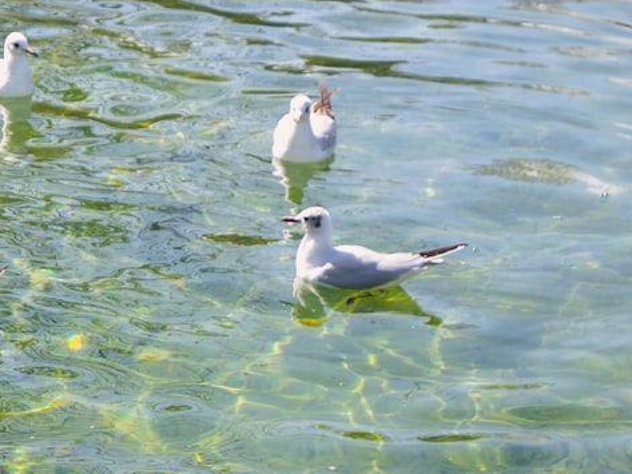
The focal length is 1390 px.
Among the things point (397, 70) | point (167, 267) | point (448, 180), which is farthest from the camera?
point (397, 70)

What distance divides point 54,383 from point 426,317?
2.67 m

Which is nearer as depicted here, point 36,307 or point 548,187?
point 36,307

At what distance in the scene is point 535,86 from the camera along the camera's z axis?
1343cm

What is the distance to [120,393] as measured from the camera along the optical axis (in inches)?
314

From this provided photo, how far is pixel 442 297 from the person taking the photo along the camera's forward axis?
31.7 feet

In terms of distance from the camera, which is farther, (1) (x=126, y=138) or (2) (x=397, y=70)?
(2) (x=397, y=70)

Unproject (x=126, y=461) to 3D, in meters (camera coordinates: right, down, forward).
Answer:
(-1.01, 1.20, 7.36)

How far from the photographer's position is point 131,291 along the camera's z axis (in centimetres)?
911

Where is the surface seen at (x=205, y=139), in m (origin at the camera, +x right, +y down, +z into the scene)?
(-0.93, -0.82, 11.64)

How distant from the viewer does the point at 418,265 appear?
941 cm

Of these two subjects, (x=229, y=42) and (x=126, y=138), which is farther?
(x=229, y=42)

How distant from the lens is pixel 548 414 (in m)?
8.20

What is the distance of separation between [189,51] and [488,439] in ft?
22.0

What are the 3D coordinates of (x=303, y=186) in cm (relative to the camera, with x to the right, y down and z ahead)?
(-10, -40, 1102)

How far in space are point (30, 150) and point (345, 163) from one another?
262cm

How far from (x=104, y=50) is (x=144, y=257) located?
14.2 ft

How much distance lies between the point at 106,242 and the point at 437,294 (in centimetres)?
234

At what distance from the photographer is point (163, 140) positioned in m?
11.5

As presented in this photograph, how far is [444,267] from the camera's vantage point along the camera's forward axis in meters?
10.1

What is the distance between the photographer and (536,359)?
8.77 m

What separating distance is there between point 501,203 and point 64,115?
152 inches

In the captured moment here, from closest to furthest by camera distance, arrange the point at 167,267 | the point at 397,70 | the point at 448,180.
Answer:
1. the point at 167,267
2. the point at 448,180
3. the point at 397,70
